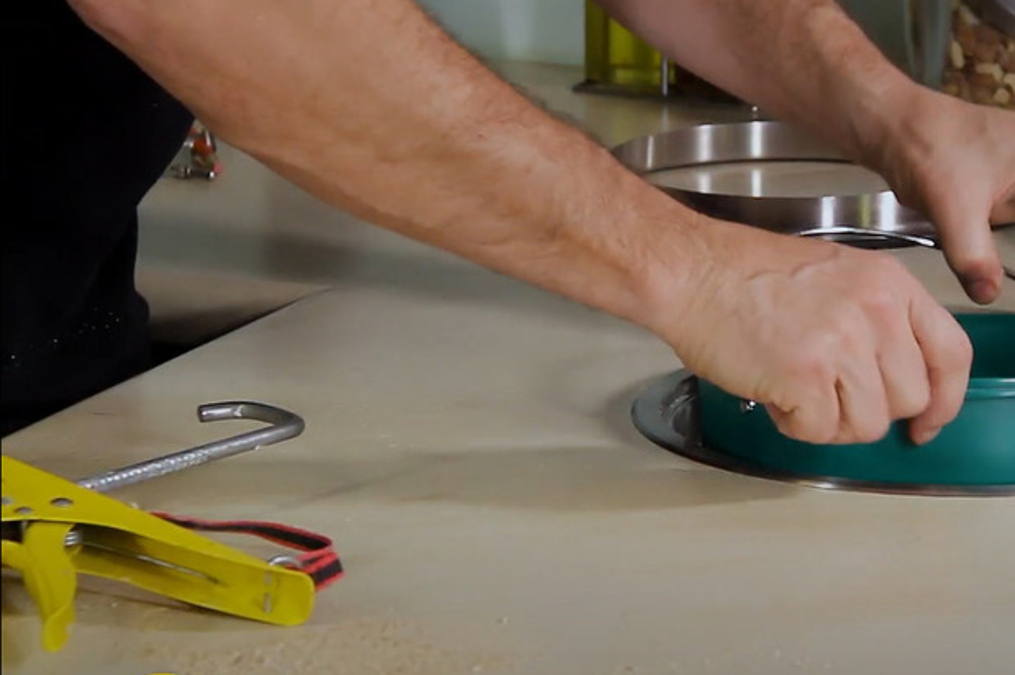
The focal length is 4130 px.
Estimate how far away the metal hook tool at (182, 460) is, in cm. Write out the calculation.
Edges: (78, 483), (303, 418)
True size parallel to the image plane ≈ 11.2 cm
Apparent size = √((303 - 78)² + (483 - 418)²) = 234 px
Depth = focal length · true size / apparent size = 4130 · 11.2 / 234 = 197.7 cm
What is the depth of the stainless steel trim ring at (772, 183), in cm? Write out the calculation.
Edges: (612, 153), (932, 226)
True size parallel to the image plane ≈ 19.1 cm
Apparent size = √((932 - 612)² + (226 - 153)²) = 328 px
Depth = focal length · true size / apparent size = 4130 · 19.1 / 328 = 240.5 cm
